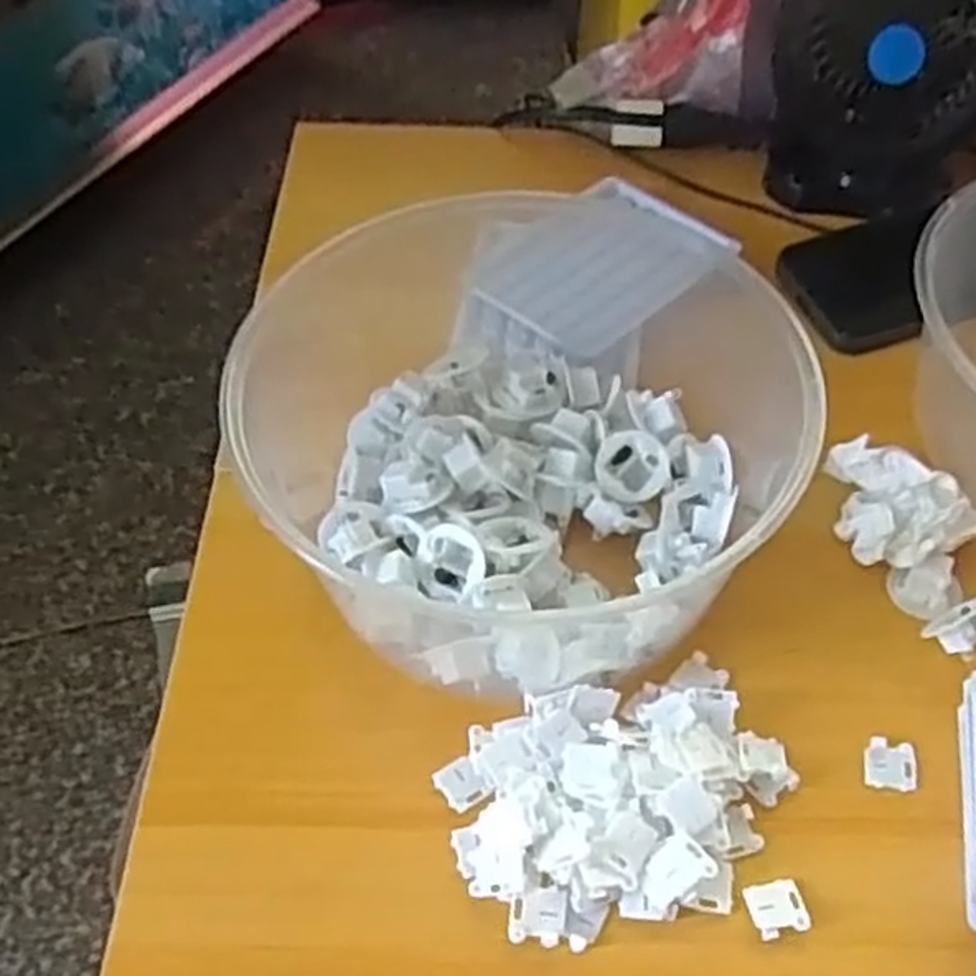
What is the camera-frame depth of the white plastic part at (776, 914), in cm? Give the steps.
Edge pixels: (748, 916), (805, 901)
Actual size across the view ≈ 2.1 cm
Apparent size = sqrt((805 - 748)^2 + (916 - 901)^2) = 59 px
Focal length ≈ 1110 px
Depth = focal length * actual size / apparent size = 1110 * 2.1 / 59 = 39.5 cm
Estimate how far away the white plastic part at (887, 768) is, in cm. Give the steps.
Edge pixels: (885, 736), (885, 790)
Actual size across the view ≈ 2.1 cm
Apparent size = 790 - 736 = 54 px
Depth = focal length * actual size / apparent size = 1110 * 2.1 / 54 = 43.2 cm
